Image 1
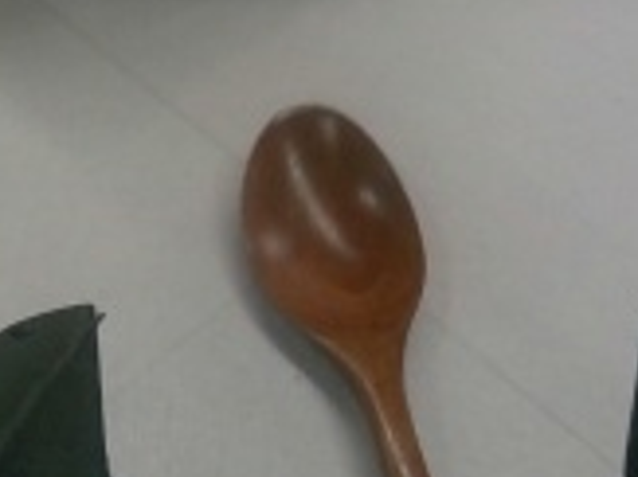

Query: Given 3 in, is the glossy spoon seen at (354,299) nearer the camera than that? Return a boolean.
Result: False
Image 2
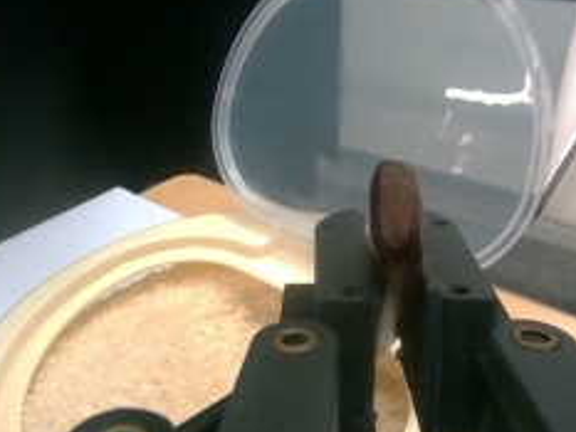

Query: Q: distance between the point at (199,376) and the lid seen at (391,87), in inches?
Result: 5.7 in
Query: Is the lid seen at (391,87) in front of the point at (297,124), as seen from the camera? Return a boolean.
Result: True
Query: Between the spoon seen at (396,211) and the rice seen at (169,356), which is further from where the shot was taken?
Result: The rice
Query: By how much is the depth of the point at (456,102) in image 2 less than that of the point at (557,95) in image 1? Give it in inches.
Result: 2.0 in
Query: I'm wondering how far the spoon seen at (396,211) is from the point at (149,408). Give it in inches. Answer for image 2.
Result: 6.3 in
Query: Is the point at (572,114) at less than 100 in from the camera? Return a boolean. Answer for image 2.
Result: True
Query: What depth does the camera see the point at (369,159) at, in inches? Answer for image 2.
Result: 9.0 in
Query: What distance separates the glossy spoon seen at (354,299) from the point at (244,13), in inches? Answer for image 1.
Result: 4.6 in
